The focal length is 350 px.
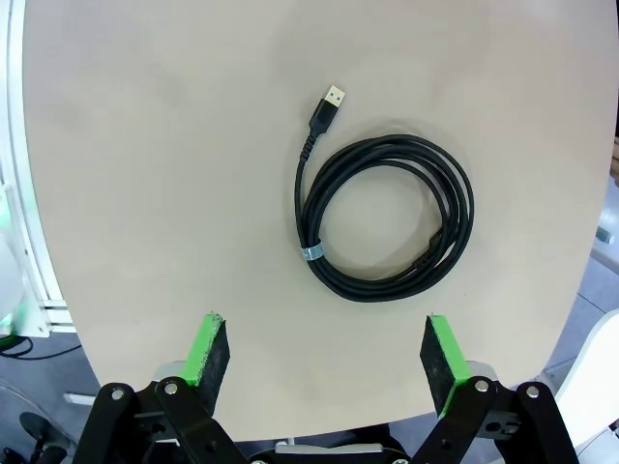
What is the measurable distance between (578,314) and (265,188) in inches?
79.17

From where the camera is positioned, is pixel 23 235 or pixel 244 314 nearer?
pixel 244 314

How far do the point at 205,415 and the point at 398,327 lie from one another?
27.4cm

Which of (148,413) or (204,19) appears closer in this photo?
(148,413)

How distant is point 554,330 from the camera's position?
388mm

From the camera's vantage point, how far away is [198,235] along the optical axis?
261mm

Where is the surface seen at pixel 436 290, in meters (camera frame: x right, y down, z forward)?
(0.119, 0.049, 0.319)

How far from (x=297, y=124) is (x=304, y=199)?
0.186 ft

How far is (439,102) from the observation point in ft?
0.811

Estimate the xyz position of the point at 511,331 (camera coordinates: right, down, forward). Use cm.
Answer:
(24.1, 11.1, 36.6)

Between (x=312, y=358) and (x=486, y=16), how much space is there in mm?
347

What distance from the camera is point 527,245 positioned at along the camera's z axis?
31.7cm

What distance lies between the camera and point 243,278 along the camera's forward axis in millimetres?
281

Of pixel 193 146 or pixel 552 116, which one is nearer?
pixel 193 146

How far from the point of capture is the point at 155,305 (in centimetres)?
28.0

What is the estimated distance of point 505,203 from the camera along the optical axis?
0.961 ft

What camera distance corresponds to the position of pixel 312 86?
23.1 centimetres

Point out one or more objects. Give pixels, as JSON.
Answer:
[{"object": "black coiled cable", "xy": [388, 218]}]
